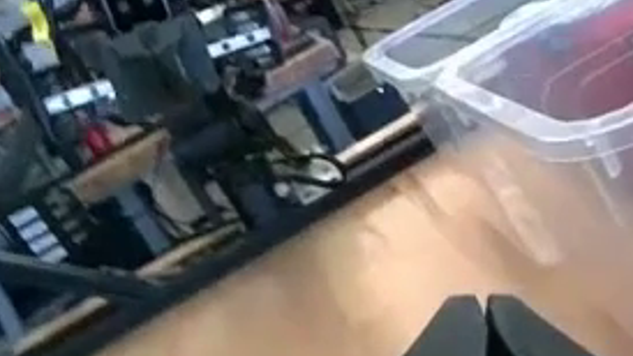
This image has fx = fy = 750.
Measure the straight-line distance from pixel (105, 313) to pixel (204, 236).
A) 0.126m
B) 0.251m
A) 0.126m
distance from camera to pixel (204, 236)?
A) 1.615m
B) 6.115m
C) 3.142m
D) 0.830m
D) 0.830m
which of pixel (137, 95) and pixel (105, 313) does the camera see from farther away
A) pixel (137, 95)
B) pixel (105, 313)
B) pixel (105, 313)
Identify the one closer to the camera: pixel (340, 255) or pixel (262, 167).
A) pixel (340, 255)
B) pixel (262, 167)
A) pixel (340, 255)
